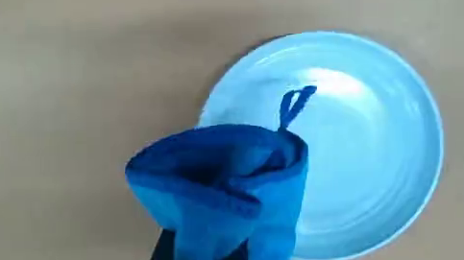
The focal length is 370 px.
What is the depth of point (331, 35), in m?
0.279
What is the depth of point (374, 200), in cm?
32.2
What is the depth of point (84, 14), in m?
0.320
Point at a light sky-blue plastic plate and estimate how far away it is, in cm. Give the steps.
Position in the image: (371, 126)
Opposite edges: (268, 42), (401, 230)
Size in pixels = sqrt((401 - 268)**2 + (230 - 42)**2) = 230 px
Physical size ~ 19.1 cm
Distance from the camera = focal length * physical size / size in pixels = 370 * 19.1 / 230 = 30.7 cm
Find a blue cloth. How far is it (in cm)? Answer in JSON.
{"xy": [193, 169], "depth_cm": 14.9}
